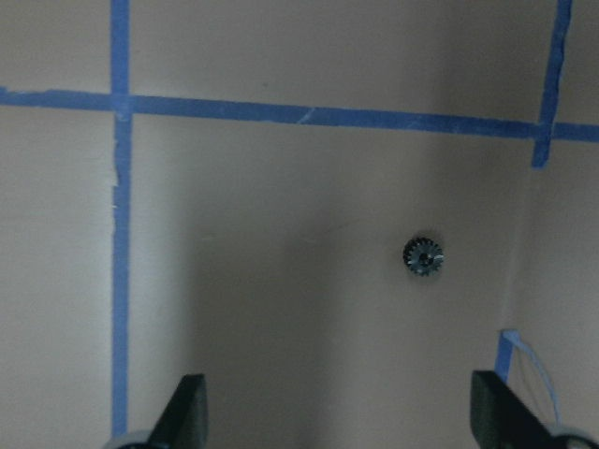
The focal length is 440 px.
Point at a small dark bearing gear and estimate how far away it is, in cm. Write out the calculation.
Position in the image: (423, 254)
Edges: (403, 256), (443, 256)
Apparent size = 443 - 403 = 40 px
Real size: about 2.4 cm
Distance = focal length * real size / apparent size = 440 * 2.4 / 40 = 26.4 cm
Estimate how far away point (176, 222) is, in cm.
24.7
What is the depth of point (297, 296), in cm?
26.2
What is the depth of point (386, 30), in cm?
22.8
